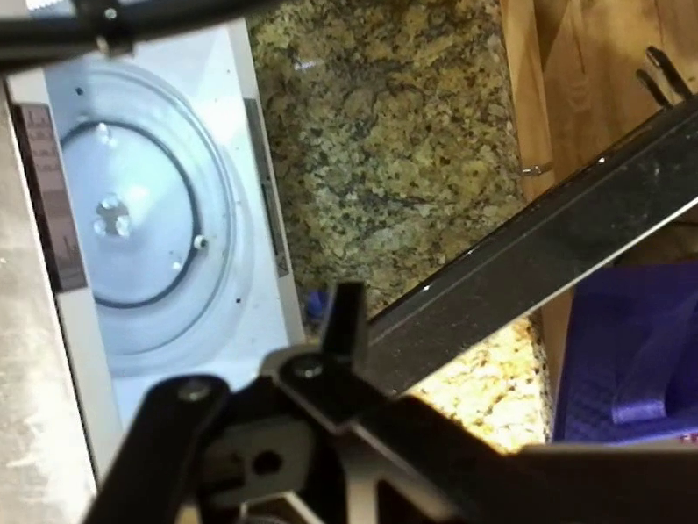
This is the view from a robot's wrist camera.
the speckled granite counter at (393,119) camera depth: 0.573 m.
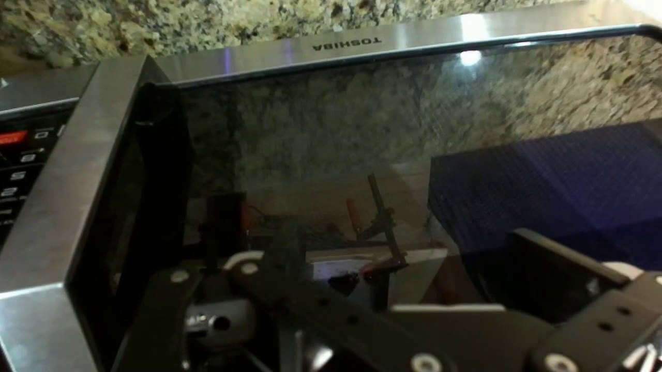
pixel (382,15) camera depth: 0.318 m.
